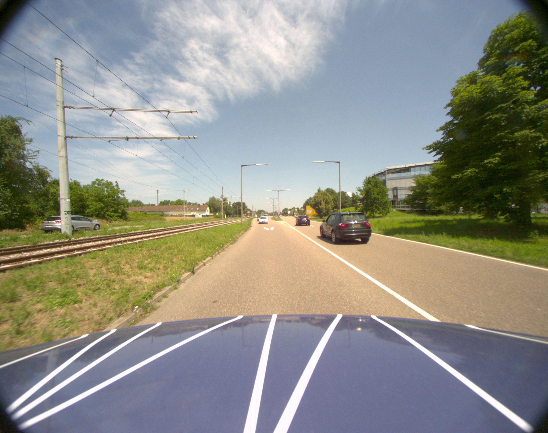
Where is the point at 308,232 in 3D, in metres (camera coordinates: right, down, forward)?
(3.13, 1.27, 18.18)

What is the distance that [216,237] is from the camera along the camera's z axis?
37.5 feet

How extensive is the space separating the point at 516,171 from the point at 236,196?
58224mm

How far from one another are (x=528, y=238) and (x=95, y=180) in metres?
51.3

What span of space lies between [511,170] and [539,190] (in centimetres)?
134

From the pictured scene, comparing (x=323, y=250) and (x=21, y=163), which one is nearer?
(x=323, y=250)

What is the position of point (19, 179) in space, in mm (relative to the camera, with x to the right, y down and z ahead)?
(-20108, -3047, 15155)

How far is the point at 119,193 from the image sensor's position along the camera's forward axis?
40.0 meters

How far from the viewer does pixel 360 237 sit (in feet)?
25.4

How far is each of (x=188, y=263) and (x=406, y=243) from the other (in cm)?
1026

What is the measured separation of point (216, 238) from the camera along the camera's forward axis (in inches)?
451

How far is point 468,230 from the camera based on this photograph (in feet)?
39.8

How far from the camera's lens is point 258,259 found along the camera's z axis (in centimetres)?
760

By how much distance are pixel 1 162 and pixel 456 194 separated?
30.0 m

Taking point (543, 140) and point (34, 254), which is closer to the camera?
point (34, 254)

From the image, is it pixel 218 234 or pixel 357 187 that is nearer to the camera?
pixel 218 234

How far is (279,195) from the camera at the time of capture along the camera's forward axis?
5672 cm

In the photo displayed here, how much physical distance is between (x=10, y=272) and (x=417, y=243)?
595 inches

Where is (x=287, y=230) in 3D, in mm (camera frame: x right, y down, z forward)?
(1376, 1281, 20600)

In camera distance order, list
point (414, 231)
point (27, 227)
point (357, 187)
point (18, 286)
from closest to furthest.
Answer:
point (18, 286) → point (414, 231) → point (27, 227) → point (357, 187)

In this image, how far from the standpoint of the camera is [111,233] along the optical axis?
13.9m

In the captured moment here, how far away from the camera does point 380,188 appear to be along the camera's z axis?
40591 mm

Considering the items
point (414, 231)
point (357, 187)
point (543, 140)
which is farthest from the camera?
point (357, 187)
